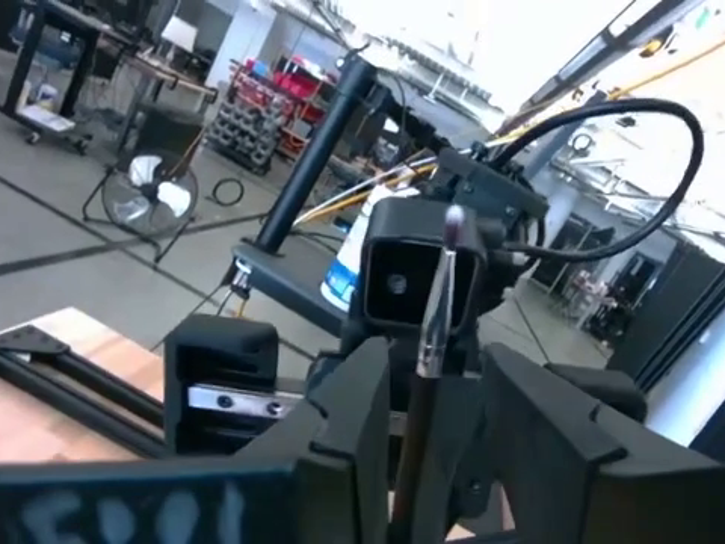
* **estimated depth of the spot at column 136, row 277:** 2.79m
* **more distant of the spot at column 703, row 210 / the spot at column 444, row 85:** the spot at column 444, row 85
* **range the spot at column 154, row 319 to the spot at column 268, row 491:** 2.68m
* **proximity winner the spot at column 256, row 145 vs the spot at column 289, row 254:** the spot at column 289, row 254
